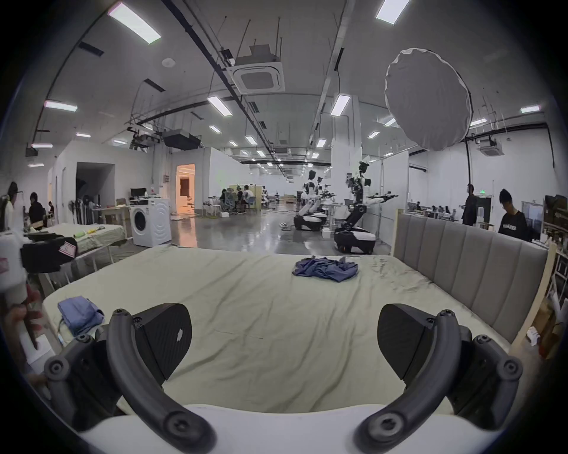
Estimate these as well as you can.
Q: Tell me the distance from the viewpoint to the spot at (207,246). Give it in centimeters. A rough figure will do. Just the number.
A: 283
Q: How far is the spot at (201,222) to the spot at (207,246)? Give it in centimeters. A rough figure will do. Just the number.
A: 276
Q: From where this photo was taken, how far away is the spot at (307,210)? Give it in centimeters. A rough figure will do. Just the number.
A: 434
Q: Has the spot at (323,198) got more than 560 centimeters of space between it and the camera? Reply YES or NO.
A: NO
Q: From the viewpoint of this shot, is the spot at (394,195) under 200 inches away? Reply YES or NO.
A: YES
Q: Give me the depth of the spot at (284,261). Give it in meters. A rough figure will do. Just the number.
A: 1.07
